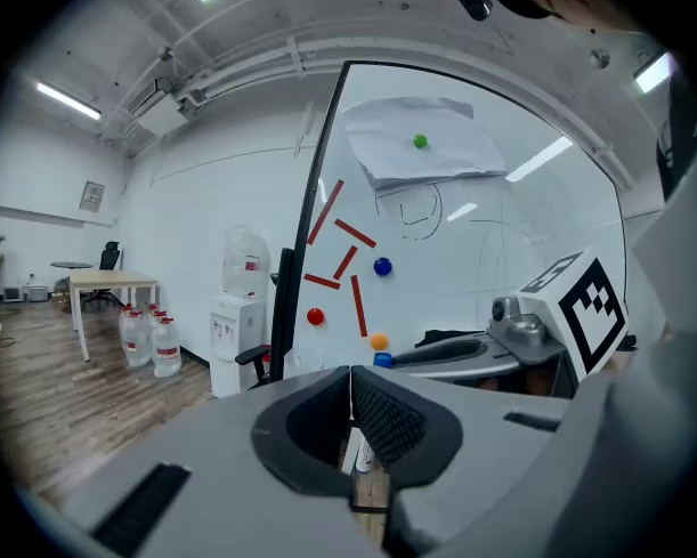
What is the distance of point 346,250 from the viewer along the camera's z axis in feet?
0.947

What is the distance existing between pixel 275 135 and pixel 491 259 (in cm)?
192.8

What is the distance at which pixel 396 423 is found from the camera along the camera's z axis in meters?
0.060

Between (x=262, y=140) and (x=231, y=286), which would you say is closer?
(x=231, y=286)

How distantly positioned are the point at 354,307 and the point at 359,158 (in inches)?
10.29

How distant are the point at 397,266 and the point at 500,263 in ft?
0.668

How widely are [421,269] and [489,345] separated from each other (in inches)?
7.04

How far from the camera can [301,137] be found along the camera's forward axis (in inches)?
49.17

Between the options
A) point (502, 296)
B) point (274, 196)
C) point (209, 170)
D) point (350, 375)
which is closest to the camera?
point (350, 375)

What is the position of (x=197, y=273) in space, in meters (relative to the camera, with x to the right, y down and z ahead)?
(-1.457, -0.061, 1.354)

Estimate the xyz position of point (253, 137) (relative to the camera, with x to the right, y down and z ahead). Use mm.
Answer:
(-946, -1431, 1318)

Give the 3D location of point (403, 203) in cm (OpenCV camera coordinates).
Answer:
(9.5, -13.1, 27.9)

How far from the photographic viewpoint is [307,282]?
0.295m

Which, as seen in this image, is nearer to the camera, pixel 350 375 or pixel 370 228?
pixel 350 375

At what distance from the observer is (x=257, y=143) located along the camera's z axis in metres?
1.309

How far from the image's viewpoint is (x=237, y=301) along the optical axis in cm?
104.6

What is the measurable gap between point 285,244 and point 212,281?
813mm

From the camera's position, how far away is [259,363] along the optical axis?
0.858 metres

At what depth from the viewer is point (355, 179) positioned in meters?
0.287

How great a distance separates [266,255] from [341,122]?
112.0 centimetres

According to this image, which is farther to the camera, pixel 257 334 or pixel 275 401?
pixel 257 334

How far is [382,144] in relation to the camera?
0.278m

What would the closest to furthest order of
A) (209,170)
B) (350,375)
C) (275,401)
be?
(275,401) < (350,375) < (209,170)
